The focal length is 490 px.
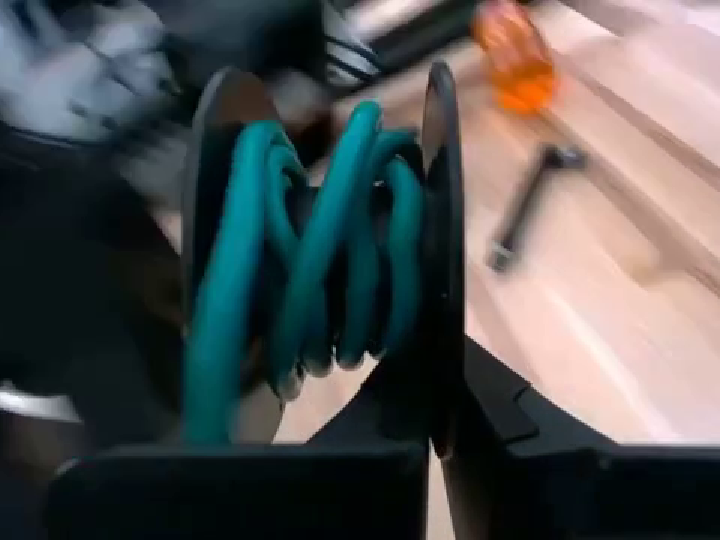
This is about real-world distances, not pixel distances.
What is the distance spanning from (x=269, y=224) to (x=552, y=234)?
258 mm

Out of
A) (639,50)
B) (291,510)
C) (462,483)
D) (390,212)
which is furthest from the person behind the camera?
(639,50)

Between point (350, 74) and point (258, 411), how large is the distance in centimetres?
43.6

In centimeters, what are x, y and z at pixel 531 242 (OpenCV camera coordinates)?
(11.2, -1.8, 31.0)

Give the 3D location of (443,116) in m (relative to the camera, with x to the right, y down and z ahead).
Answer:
(0.016, -0.029, 0.090)

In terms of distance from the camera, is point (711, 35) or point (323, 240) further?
point (711, 35)

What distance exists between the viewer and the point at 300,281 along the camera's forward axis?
0.296 feet

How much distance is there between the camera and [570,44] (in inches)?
16.16

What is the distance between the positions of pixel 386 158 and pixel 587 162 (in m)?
0.28

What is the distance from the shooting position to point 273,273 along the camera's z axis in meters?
0.09

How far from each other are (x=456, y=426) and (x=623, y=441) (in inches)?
7.51

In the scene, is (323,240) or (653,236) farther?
(653,236)

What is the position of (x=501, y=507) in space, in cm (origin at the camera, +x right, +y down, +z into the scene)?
(1.8, 3.0, 6.1)

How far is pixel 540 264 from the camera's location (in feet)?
0.98

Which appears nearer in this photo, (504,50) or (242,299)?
(242,299)

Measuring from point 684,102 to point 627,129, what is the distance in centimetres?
4.2

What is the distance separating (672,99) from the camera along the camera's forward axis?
13.02 inches

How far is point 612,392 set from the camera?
9.41 inches

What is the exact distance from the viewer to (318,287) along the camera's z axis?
9.1cm

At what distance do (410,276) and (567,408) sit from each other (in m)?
0.19

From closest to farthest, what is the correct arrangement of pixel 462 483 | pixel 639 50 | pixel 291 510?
pixel 291 510 → pixel 462 483 → pixel 639 50

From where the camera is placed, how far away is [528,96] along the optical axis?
372mm

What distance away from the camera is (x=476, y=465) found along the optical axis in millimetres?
70
